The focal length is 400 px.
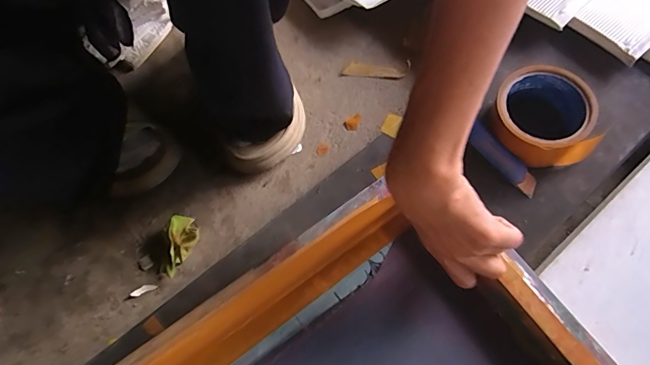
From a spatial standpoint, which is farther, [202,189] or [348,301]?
[202,189]

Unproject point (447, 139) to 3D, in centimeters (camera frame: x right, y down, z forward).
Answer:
(7.6, -2.6, 24.2)

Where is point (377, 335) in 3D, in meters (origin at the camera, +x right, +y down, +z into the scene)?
(0.046, 0.132, 0.349)

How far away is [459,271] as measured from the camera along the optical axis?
316mm

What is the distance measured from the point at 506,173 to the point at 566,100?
9.1 centimetres

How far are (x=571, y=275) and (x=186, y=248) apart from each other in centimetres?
39.7

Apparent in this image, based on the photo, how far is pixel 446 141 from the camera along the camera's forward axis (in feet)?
0.796

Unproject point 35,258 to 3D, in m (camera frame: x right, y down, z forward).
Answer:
(-0.325, 0.085, 0.481)

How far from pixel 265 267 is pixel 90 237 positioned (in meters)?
0.260

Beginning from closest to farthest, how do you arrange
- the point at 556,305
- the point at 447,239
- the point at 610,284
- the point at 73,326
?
the point at 447,239
the point at 556,305
the point at 610,284
the point at 73,326

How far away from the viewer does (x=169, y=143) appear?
1.655ft

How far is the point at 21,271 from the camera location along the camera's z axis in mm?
478

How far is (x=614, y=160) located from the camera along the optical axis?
386mm

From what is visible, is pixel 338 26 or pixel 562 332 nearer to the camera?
pixel 562 332

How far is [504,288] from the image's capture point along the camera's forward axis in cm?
32.5

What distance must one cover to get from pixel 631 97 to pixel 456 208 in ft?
1.021

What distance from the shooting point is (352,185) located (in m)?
0.412

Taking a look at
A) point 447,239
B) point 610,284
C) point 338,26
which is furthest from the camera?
point 338,26

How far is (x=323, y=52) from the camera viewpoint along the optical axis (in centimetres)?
55.6

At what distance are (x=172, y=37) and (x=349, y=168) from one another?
351 mm

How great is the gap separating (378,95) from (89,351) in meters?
0.426

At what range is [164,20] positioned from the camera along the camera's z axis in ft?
1.913
